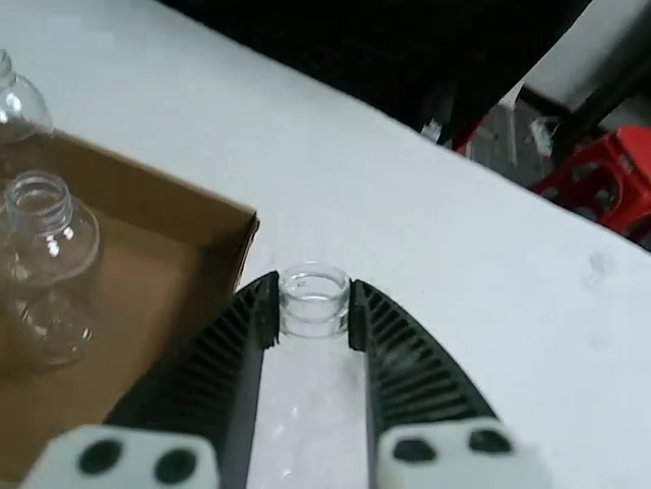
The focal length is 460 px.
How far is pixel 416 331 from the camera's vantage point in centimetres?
11.2

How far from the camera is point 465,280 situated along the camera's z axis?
1.276ft

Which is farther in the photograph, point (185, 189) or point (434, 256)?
point (434, 256)

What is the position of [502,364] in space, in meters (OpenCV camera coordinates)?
(0.129, 0.091, 0.351)

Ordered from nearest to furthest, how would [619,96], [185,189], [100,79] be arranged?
[185,189]
[100,79]
[619,96]

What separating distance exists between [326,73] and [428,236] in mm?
254

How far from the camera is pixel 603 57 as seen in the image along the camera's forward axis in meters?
1.828

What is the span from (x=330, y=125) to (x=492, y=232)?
0.187 m

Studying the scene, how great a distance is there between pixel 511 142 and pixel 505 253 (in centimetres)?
177.6

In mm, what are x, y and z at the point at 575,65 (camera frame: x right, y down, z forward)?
(983, -727, 1873)

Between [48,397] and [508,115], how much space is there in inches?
89.11

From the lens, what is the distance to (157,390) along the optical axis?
9.2cm

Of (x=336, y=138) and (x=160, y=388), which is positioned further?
(x=336, y=138)

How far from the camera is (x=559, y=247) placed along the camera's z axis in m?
0.470

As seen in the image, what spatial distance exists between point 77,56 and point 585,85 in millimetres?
2061

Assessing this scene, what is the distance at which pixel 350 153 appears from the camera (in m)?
0.430

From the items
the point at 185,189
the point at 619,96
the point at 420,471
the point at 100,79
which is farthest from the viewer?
the point at 619,96

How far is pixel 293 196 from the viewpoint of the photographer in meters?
0.372

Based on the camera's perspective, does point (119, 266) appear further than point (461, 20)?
No

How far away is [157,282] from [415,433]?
0.236m

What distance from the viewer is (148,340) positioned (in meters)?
0.260

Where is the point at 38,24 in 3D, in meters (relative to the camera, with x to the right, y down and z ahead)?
(-0.243, -0.181, 0.375)

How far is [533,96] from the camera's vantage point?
2.018 meters
